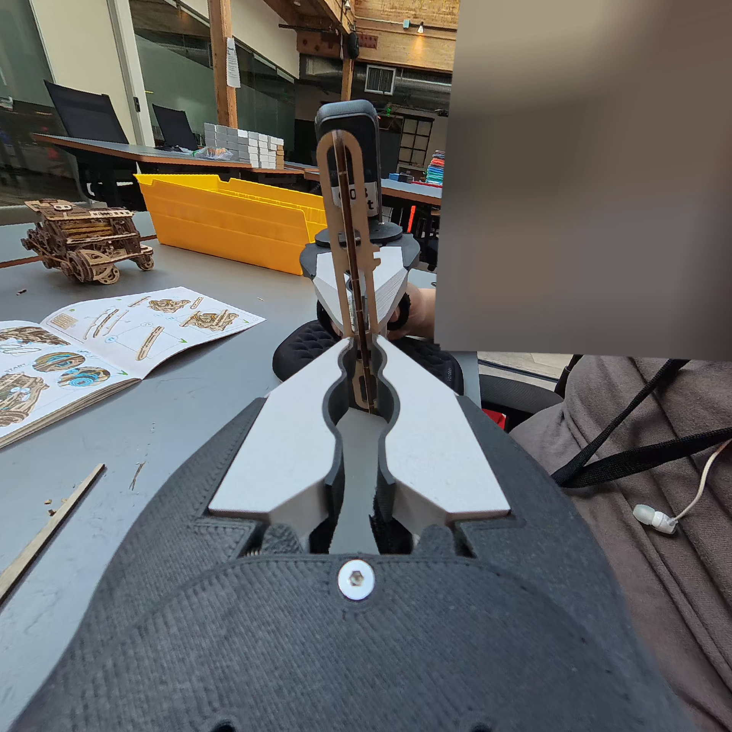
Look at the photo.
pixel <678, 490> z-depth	20 centimeters
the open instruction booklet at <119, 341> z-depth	27 centimeters
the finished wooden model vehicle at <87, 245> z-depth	35 centimeters
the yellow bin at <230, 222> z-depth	48 centimeters
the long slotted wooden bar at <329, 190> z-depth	11 centimeters
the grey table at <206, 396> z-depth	25 centimeters
